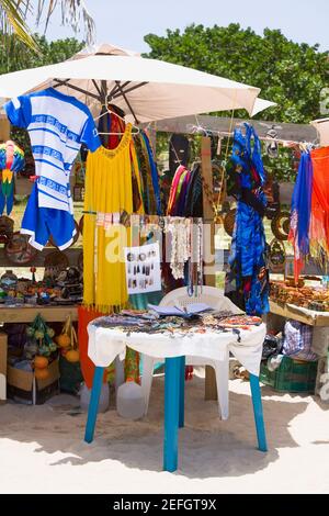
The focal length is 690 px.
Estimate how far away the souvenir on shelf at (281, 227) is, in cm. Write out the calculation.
Opposite edges: (283, 211), (280, 241)
Real size ≈ 24.6 cm
Size in pixels = √((283 − 280)² + (241 − 211)²) = 30 px
Depth = focal length × real size ÷ size in pixels = 690 × 24.6 ÷ 30 = 565.8 cm
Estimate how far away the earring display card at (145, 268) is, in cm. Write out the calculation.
Opposite edges: (143, 244), (143, 293)
Real size ≈ 31.3 cm
Size in pixels = 293 − 244 = 49 px
Depth = focal length × real size ÷ size in pixels = 690 × 31.3 ÷ 49 = 440.8 cm
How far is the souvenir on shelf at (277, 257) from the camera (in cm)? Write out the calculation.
Opposite edges: (276, 238), (275, 273)
Real size ≈ 29.2 cm
Size in pixels = √((276 − 275)² + (273 − 238)²) = 35 px
Depth = focal length × real size ÷ size in pixels = 690 × 29.2 ÷ 35 = 575.7 cm
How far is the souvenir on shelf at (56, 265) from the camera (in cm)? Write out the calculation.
Opposite edges: (56, 249), (56, 278)
Real size ≈ 21.8 cm
Size in pixels = 278 − 249 = 29 px
Depth = focal length × real size ÷ size in pixels = 690 × 21.8 ÷ 29 = 518.7 cm
